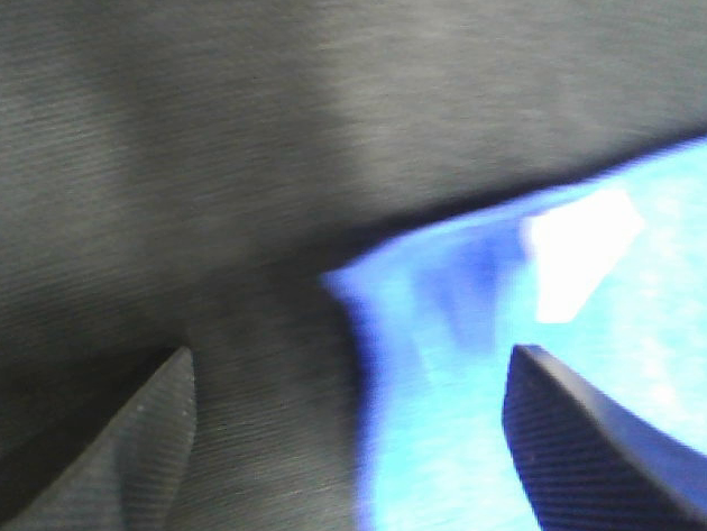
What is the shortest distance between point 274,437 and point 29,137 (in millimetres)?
80

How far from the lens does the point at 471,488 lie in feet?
0.47

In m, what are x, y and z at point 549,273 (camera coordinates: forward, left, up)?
(0.138, -0.048, -0.002)

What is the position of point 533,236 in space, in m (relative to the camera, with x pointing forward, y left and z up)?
(0.135, -0.044, 0.007)

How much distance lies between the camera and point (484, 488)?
0.473 feet

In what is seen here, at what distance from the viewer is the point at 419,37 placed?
119 mm

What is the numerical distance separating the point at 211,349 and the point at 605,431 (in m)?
0.08

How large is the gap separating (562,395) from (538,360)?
0.53 inches

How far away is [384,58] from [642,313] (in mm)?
94

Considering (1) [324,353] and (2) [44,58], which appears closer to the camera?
(2) [44,58]

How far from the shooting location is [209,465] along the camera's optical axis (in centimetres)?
12.5

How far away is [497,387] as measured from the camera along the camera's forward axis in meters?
0.14

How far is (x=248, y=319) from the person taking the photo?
0.12m

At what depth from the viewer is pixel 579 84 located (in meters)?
0.13

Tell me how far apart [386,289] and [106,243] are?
6.0 cm

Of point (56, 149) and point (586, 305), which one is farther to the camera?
point (586, 305)

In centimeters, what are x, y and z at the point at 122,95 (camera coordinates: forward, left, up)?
(10.6, 4.4, 3.3)

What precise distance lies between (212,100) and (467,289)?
7.1 centimetres

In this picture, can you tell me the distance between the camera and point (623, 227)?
0.462ft

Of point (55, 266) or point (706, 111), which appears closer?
point (55, 266)

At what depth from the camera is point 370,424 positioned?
13.3cm
